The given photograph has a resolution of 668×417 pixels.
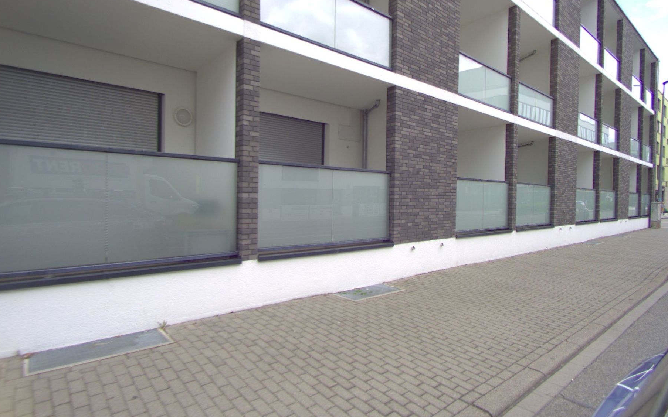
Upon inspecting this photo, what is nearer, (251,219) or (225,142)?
(251,219)

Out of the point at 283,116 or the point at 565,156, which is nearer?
the point at 283,116

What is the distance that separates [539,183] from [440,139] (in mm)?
5123

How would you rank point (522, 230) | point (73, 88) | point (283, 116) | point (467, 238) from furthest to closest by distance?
point (522, 230)
point (467, 238)
point (283, 116)
point (73, 88)

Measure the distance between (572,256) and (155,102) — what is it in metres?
9.87

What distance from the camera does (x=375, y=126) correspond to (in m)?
7.97

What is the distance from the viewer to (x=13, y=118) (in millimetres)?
4559

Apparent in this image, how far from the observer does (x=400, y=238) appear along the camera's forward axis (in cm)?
650

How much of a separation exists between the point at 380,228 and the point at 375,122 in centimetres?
269

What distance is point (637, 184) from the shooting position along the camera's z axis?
63.2ft

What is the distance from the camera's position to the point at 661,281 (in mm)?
6997

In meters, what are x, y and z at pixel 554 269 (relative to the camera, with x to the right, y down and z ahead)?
(4.56, 1.21, 7.63)

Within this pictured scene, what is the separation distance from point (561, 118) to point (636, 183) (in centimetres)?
1209

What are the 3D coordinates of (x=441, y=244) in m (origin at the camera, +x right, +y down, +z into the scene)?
(2.14, 0.69, 7.34)

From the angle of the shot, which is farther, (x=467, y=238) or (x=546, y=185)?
(x=546, y=185)

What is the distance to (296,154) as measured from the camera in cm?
734

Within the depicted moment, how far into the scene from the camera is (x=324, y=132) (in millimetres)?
7699

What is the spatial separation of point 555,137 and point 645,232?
28.2ft

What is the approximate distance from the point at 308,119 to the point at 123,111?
337cm

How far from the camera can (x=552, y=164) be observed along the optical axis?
1126 cm

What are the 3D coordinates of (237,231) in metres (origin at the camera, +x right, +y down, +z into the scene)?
(-1.23, 0.28, 4.67)

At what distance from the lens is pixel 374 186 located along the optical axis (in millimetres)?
6169

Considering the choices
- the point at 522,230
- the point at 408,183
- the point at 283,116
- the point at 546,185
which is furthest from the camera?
the point at 546,185
